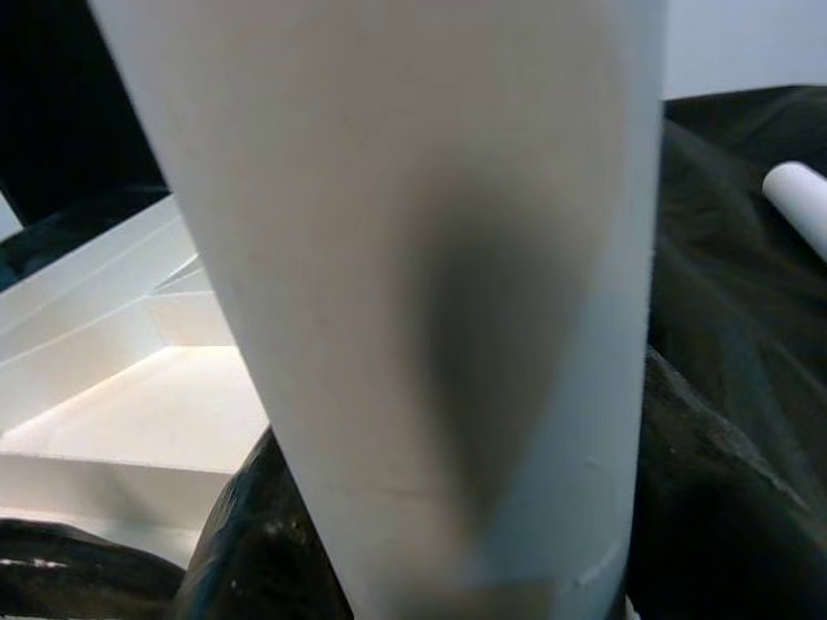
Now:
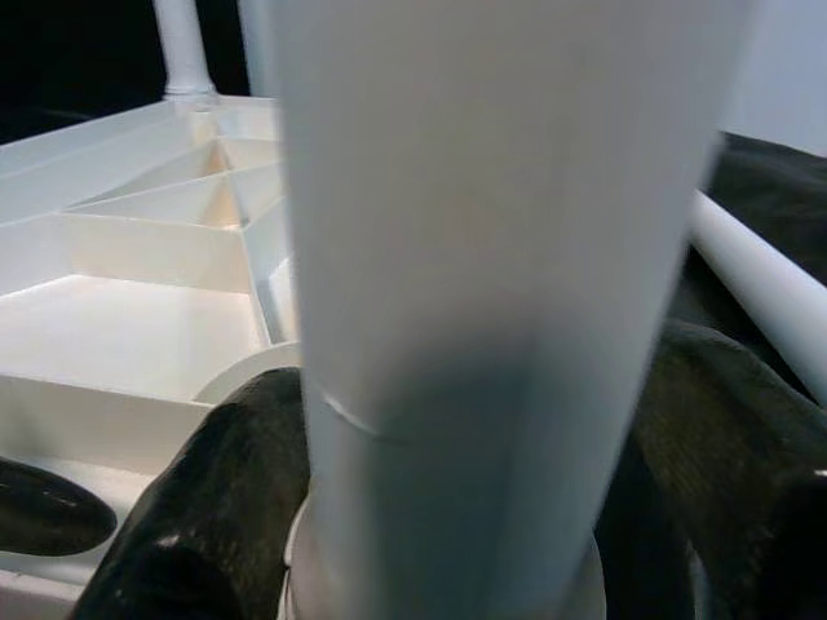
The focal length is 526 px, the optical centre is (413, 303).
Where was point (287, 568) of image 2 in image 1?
out of view
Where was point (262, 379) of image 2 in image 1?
on the gripper
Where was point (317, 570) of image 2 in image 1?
out of view
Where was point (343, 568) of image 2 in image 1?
out of view
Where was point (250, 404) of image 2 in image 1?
on the gripper
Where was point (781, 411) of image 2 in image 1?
on the gripper
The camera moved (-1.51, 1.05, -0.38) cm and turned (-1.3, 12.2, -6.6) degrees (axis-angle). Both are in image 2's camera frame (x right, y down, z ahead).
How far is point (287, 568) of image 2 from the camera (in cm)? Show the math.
Match in image 1: out of view, so can't triangulate
Depth by eye ≈ 7.0 cm
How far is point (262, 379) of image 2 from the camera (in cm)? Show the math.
Match in image 1: it moves with the camera, so can't triangulate
Depth by eye ≈ 8.1 cm
